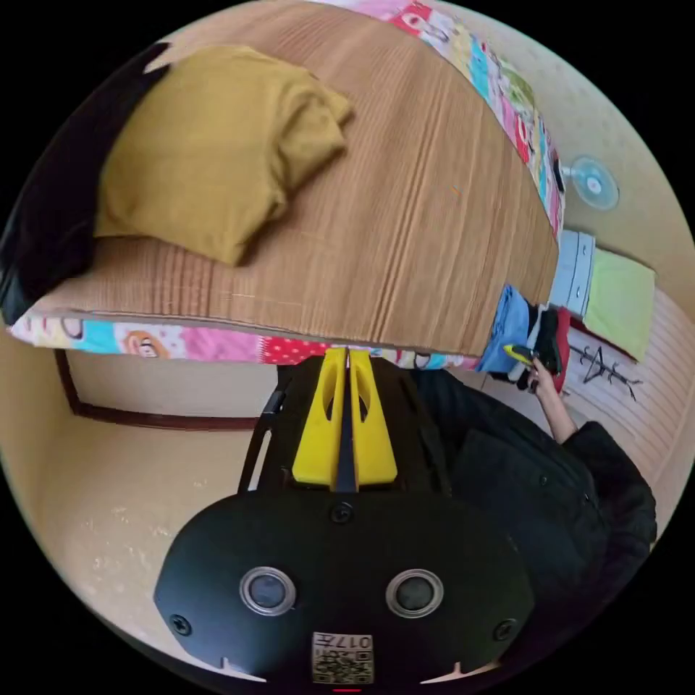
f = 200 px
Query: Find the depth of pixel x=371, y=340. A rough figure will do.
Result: About 28 centimeters.
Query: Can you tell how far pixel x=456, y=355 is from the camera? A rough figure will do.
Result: About 38 centimeters.
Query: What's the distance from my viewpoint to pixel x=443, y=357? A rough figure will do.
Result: About 36 centimeters.
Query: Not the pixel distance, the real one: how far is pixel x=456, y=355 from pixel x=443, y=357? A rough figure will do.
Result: About 4 centimeters.
